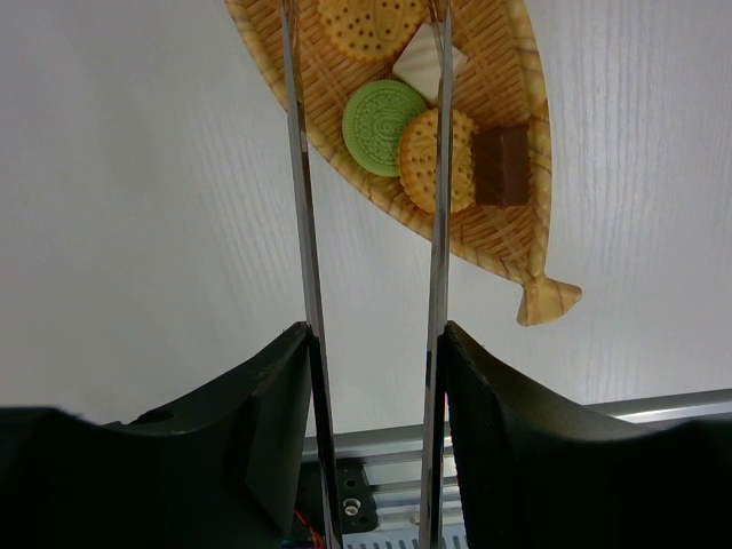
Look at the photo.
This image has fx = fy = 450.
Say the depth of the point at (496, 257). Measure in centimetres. Estimated at 21.3 cm.
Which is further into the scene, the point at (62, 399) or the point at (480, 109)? The point at (62, 399) lies farther out.
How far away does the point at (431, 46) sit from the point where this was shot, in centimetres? Its depth is about 19.6 cm.
